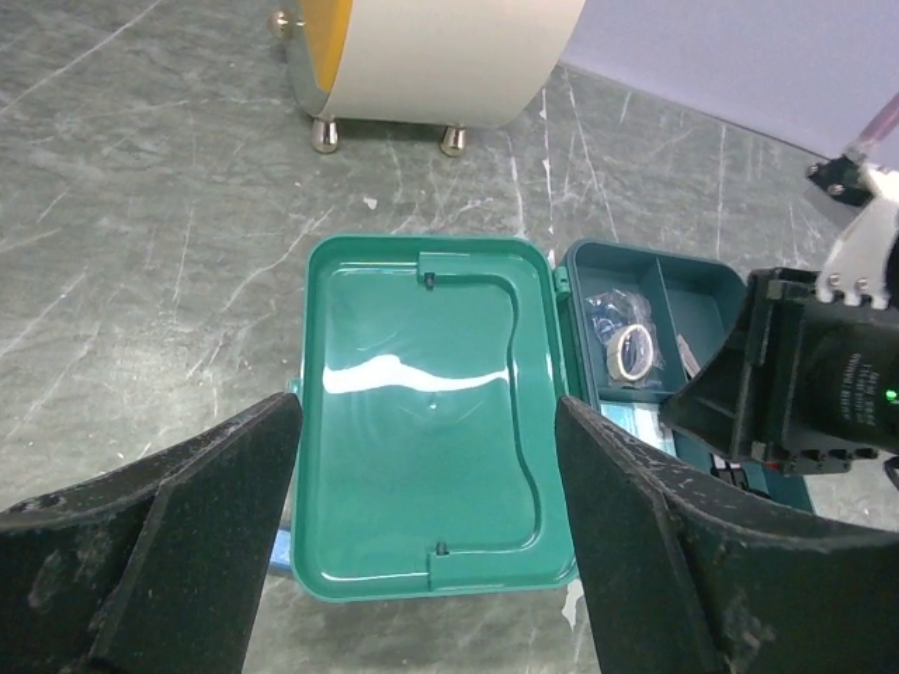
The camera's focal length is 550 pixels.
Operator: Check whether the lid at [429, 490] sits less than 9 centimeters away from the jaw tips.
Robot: No.
